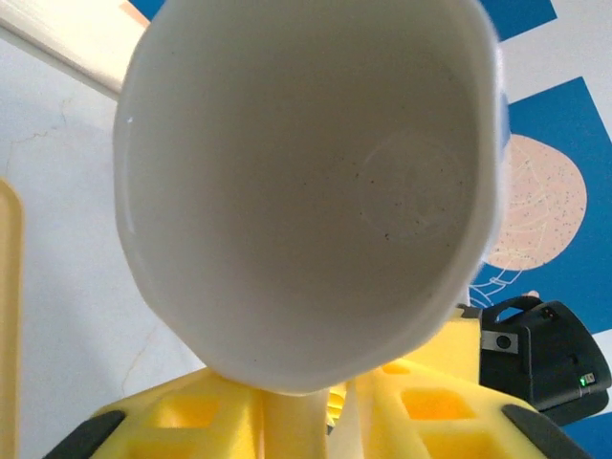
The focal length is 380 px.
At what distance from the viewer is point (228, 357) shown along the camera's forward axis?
7.0 cm

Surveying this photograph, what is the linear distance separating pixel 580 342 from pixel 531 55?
0.634m

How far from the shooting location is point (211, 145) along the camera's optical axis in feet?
0.298

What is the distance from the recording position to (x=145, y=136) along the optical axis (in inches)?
3.07

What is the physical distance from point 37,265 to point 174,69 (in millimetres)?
378

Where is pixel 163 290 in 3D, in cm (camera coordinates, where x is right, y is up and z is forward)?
(-2.8, -1.2, 7.4)

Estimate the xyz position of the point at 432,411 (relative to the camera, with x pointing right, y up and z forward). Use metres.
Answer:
(0.024, -0.035, 0.072)

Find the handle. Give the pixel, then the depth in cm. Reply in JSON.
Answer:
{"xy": [292, 426], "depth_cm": 7.3}

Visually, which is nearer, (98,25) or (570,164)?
(98,25)

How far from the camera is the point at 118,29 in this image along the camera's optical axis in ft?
1.717

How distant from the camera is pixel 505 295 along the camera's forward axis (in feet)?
2.144

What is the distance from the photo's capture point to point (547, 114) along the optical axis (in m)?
0.652

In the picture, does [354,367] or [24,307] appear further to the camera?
[24,307]

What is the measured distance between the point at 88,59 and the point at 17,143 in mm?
234

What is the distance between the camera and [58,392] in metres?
0.339

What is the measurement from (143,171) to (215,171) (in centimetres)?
1.9

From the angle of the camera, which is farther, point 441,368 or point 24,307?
point 24,307

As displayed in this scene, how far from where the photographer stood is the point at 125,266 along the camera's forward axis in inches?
19.26
